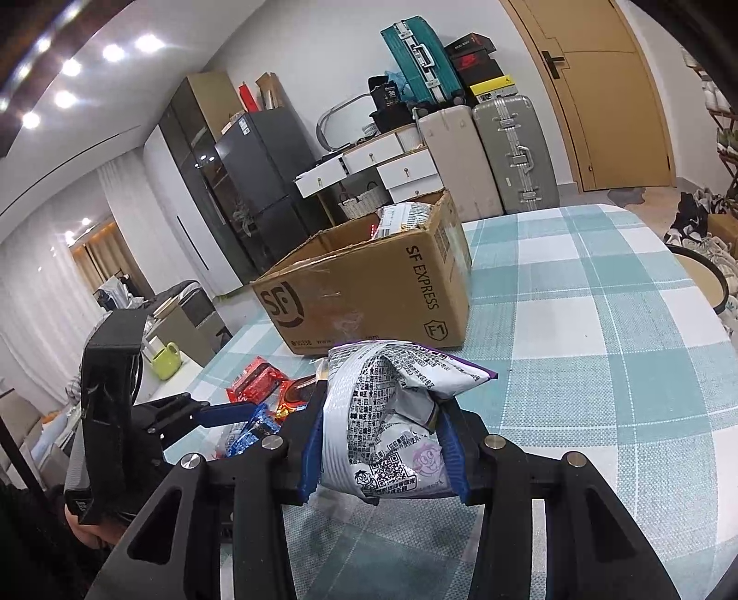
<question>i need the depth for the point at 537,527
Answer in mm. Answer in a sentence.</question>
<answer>The point at 537,527 appears at a camera distance of 107 mm.</answer>
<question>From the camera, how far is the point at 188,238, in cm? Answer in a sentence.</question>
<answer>The distance from the camera to the point at 188,238 is 310.7 cm.</answer>
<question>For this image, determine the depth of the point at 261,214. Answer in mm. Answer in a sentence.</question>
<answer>The point at 261,214 lies at roughly 2459 mm from the camera.</answer>
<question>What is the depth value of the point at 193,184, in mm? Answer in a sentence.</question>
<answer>From where the picture was taken, the point at 193,184 is about 2523 mm away.</answer>
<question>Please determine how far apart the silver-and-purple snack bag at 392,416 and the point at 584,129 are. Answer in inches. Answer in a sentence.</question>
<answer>The distance of the silver-and-purple snack bag at 392,416 from the point at 584,129 is about 101.5 in.</answer>
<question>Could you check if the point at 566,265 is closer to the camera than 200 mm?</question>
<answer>No</answer>
